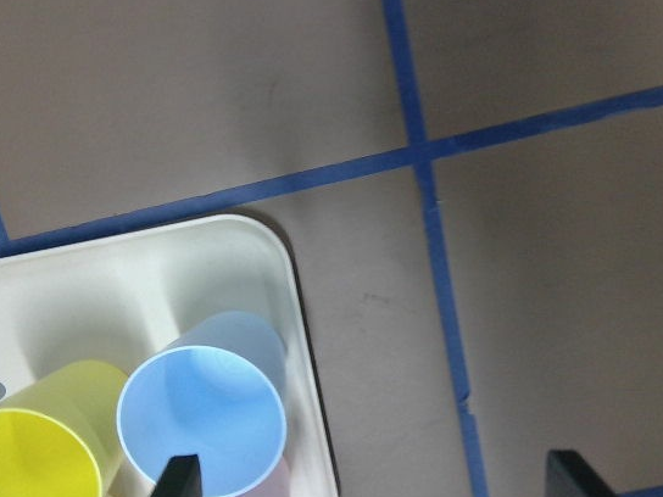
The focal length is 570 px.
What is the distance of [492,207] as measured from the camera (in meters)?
0.309

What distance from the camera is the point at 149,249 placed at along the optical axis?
12.31 inches

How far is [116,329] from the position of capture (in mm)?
324

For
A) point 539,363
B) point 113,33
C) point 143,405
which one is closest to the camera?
point 143,405

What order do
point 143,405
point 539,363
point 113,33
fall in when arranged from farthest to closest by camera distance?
point 539,363, point 113,33, point 143,405

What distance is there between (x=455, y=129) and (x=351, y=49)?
0.068 m

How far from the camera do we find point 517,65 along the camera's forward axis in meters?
0.294

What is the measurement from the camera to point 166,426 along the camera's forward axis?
0.931 ft

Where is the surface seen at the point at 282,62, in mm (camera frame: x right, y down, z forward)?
(-26, -96, 295)

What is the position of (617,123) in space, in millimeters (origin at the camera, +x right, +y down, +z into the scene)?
(150, -65, 299)

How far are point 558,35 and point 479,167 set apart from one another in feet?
0.247

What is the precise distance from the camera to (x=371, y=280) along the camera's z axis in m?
0.320

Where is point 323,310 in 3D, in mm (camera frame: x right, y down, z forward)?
(-5, 35, 324)

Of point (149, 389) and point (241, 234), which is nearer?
point (149, 389)

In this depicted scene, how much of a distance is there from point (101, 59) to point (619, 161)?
0.913 ft

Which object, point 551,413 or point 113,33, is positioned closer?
point 113,33

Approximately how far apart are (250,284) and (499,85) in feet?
0.557

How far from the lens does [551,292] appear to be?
319mm

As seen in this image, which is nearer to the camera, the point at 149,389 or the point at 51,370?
the point at 149,389

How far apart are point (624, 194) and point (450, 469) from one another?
0.189 metres

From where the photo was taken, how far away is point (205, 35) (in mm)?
293

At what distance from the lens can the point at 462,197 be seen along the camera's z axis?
30.9 centimetres

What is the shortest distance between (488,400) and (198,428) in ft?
0.551
